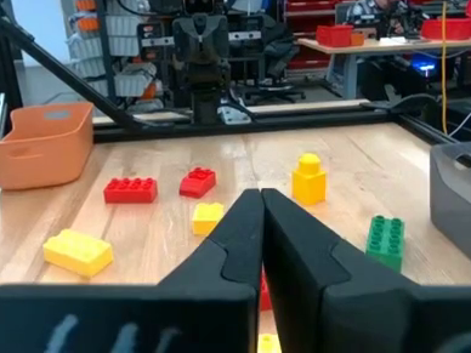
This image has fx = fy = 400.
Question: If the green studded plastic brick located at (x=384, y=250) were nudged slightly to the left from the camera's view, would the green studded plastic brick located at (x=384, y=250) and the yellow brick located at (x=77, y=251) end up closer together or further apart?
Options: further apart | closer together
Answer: closer together

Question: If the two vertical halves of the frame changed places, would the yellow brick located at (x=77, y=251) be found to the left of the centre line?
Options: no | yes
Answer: no

